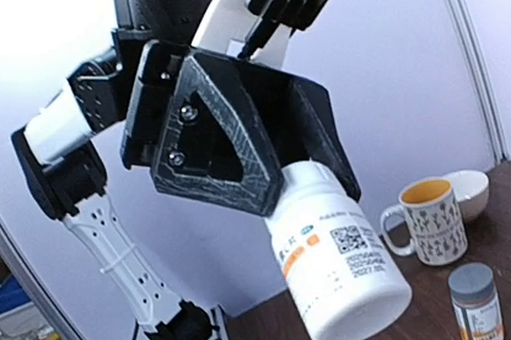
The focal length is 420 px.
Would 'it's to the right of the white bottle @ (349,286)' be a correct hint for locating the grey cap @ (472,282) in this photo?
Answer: yes
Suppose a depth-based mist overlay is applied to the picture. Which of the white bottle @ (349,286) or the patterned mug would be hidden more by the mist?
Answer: the patterned mug
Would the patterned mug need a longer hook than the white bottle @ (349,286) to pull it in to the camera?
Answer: yes
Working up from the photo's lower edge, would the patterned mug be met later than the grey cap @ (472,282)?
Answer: yes
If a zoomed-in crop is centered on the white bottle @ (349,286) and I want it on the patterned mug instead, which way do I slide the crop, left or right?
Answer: right
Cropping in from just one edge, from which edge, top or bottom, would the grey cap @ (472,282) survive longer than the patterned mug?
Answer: top
